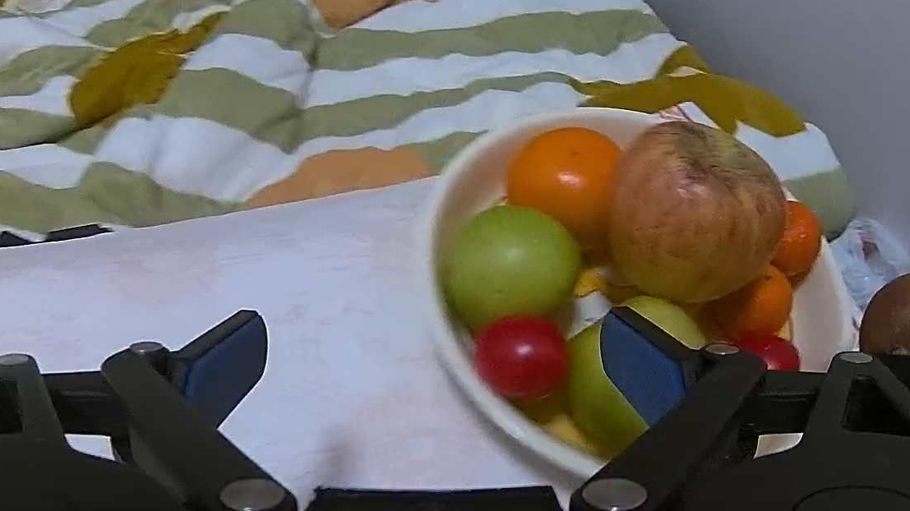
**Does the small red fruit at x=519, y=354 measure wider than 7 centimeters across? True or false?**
False

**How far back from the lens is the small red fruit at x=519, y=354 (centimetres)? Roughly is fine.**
20 centimeters

